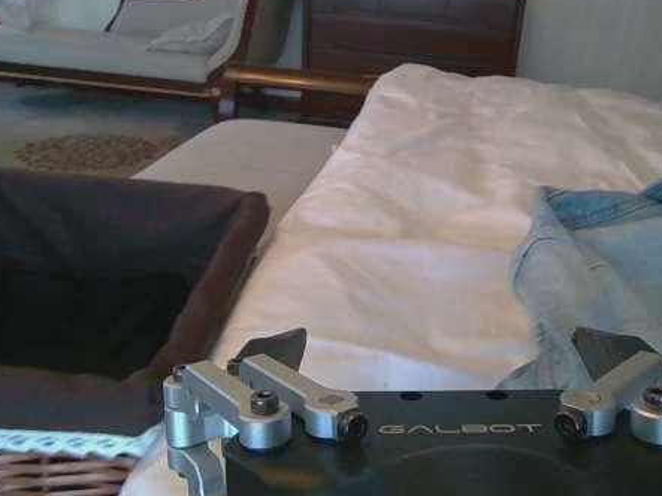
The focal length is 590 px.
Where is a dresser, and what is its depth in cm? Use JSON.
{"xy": [372, 21], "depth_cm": 312.2}
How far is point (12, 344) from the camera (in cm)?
54.2
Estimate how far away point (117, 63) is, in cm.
298.7
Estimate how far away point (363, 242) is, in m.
0.546
